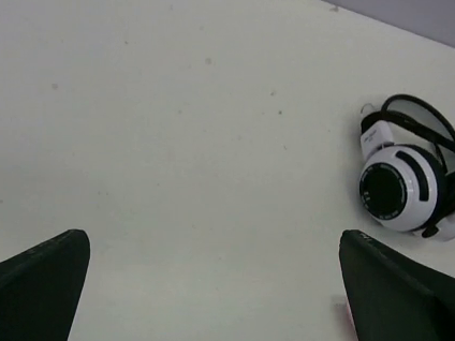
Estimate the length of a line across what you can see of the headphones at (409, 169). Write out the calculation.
True size ≈ 17.2 cm
Endpoints: (373, 111), (452, 237)
Apparent size = √((452 − 373)² + (237 − 111)²) = 149 px
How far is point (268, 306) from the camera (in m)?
0.437
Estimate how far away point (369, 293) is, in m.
0.119
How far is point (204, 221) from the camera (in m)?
0.443
